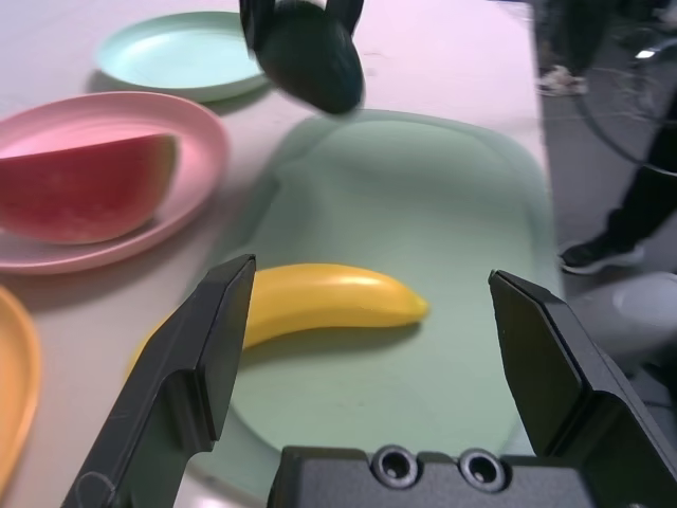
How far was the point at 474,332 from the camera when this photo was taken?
23.1cm

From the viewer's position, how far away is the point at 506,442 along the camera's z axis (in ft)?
0.629

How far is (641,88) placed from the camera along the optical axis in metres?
2.161

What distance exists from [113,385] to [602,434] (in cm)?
21.4

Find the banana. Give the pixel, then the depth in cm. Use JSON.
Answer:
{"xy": [318, 301], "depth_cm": 21.5}

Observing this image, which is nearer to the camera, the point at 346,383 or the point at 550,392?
the point at 550,392

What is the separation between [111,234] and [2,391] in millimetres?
103

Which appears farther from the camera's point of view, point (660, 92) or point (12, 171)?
point (660, 92)

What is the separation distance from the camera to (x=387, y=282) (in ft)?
0.743

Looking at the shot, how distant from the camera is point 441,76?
45.0cm

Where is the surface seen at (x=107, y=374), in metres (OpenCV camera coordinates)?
(-0.120, 0.062, 0.216)

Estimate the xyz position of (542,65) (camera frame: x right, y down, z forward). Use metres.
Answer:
(1.086, -1.019, 2.211)

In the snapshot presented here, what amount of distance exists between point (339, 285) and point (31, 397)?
151 millimetres

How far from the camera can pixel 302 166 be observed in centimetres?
33.4

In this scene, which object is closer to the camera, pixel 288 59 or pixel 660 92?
pixel 288 59

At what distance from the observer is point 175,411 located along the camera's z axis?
80 mm

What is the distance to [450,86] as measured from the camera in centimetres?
43.5

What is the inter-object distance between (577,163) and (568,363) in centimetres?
197.4
